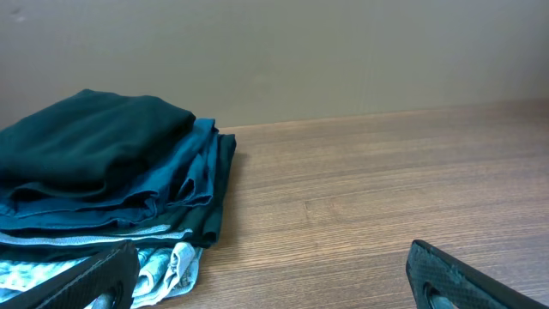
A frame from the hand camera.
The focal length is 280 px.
**Question:** Distance of the surface at (247, 168) from camera < 800 mm? Return a boolean.
**Answer:** true

**Question:** Distance of the surface at (239, 45) from camera < 800 mm? Return a boolean.
**Answer:** true

**Question:** Distance of the surface at (126, 81) from camera < 200 mm? Return a boolean.
**Answer:** false

